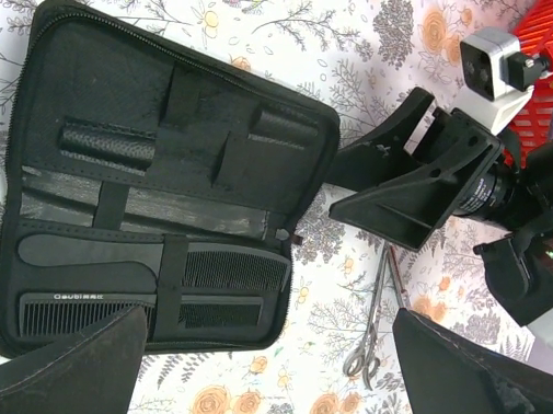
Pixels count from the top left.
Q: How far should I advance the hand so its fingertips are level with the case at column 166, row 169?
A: That'd be 6 inches.
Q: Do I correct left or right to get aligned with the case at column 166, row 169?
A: Left, as far as I can tell.
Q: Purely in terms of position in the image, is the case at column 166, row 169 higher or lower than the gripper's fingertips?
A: In the image, the case at column 166, row 169 appears higher than the gripper's fingertips.
